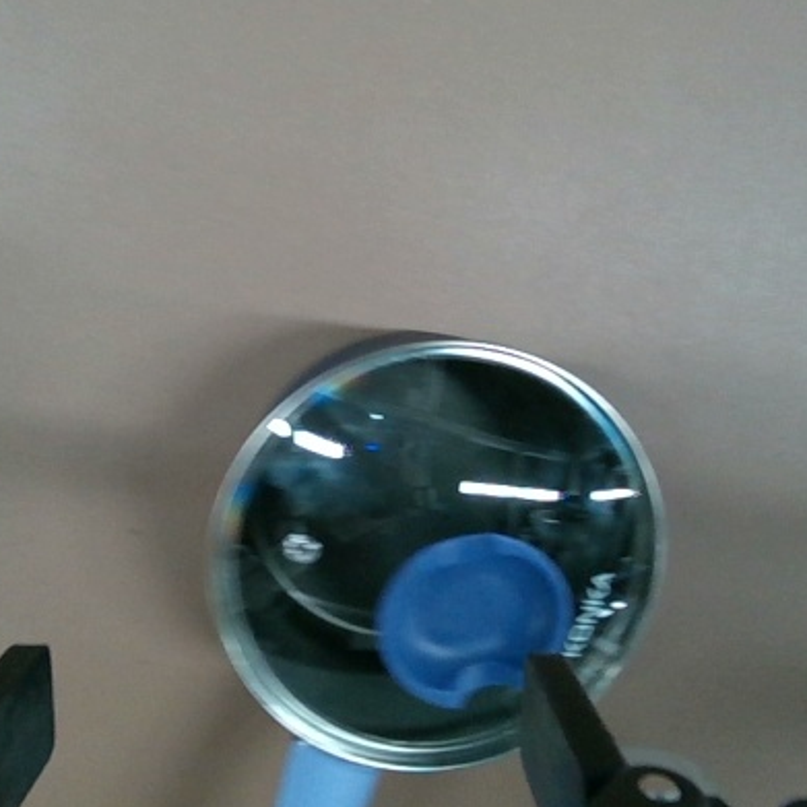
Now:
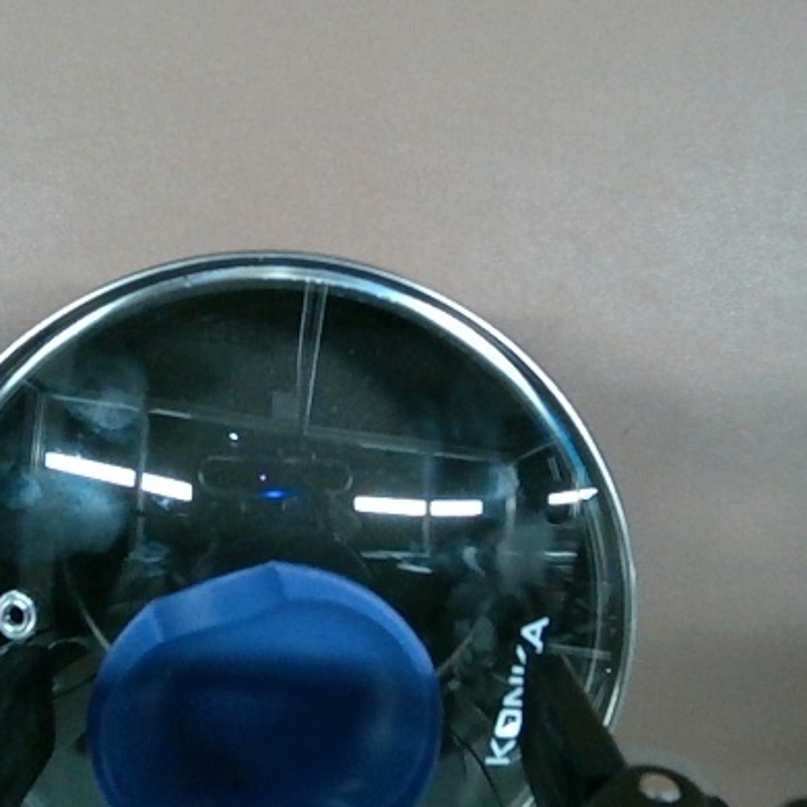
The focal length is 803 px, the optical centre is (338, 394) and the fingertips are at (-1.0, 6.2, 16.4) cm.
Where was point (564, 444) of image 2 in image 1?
[617, 450]
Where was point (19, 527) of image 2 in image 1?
[304, 495]
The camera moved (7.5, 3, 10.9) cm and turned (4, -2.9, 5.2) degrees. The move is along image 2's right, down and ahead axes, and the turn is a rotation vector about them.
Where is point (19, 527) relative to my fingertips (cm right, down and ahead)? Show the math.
Match in image 1: (304, 495)
Lens distortion: small
Without the rotation = (304, 495) rotated by (-4, 2.9, -5.2) degrees = (356, 553)
Shift in x = 356 - 19 = 337 px
Pixels from centre = 356 - 338 = 18 px
Depth = (focal length × move right - pixels from centre × move ahead) / shift = (803 × 7.5 - 18 × 10.9) / 337 = (6022.5 - 196.2) / 337 = 5826.3 / 337 = 17.3 cm
Right of the camera = (x - centre x) × depth / focal length = (19 - 338) × 17.3 / 803 = -6.9 cm
Down from the camera = (y - centre y) × depth / focal length = (527 - 394) × 17.3 / 803 = 2.9 cm
Offset = (right, down, depth) - fingertips = (-6.9, 2.9, 17.3) - (-1.0, 6.2, 16.4) = (-5.9, -3.3, 0.9) cm
Is that point where the fingertips would close? no
